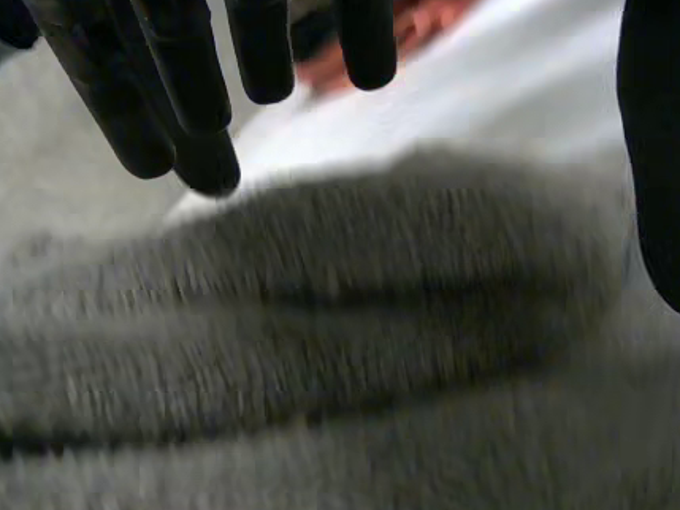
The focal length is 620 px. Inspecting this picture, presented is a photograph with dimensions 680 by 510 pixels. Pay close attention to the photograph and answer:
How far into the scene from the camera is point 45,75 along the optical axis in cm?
76.0

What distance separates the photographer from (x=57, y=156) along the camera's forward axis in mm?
752

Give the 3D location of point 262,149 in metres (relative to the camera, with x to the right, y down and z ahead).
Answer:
(-0.088, -0.119, 0.716)

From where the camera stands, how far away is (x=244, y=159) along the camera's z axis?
74.6 cm

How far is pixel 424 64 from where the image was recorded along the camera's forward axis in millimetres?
522

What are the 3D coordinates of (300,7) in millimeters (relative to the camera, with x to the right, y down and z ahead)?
(-37, -232, 589)

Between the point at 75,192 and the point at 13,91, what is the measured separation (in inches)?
5.15

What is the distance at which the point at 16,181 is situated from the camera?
28.27 inches

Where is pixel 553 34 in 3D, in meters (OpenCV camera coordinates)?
(0.132, -0.137, 0.381)

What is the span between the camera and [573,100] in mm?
303

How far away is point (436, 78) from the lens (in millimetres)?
470

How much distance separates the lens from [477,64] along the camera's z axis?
17.02 inches

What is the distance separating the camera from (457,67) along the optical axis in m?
0.458
